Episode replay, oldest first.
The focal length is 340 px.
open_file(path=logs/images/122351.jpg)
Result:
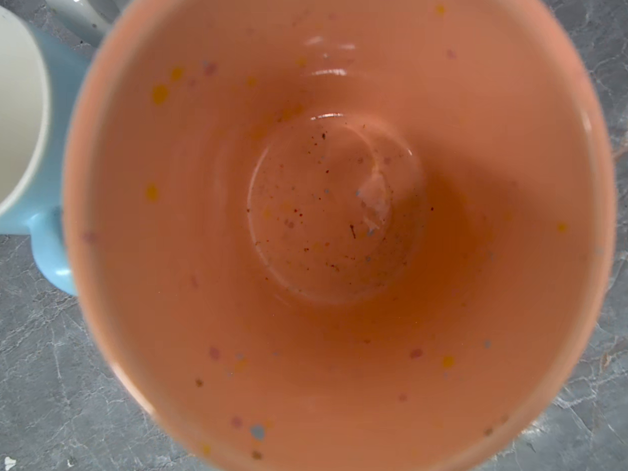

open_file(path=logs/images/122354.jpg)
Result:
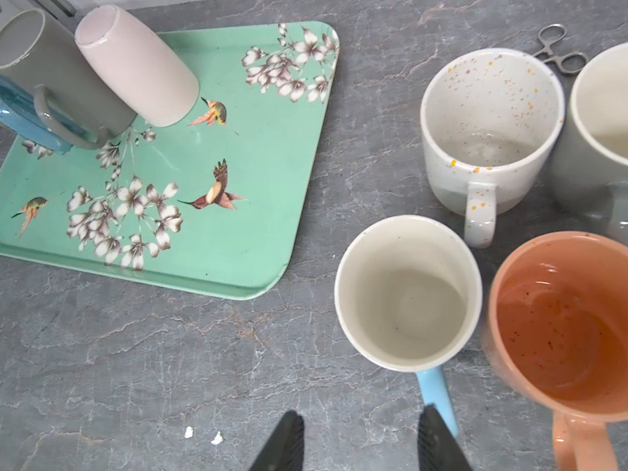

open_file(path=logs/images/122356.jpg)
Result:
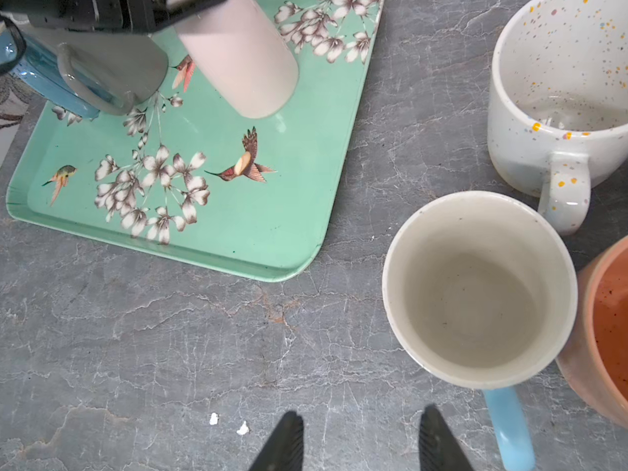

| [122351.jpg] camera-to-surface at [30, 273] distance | 271 mm. |
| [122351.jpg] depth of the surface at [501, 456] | 176 mm. |
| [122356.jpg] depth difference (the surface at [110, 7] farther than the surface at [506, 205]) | 61 mm. |
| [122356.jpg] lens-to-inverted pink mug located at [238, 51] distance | 293 mm. |
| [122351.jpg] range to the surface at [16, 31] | 141 mm. |
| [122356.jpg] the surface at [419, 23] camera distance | 316 mm. |
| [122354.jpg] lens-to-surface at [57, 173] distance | 494 mm. |
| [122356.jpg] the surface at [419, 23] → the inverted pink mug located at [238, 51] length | 171 mm. |
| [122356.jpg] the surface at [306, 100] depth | 342 mm. |
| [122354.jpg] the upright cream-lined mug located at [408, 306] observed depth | 280 mm. |
